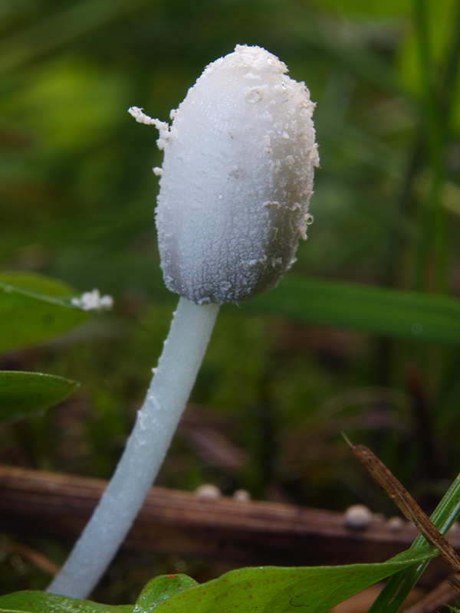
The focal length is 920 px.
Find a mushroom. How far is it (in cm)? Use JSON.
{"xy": [208, 252], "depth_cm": 10.0}
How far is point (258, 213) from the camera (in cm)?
9.7
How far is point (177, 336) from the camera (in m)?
0.11
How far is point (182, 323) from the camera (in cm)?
10.7
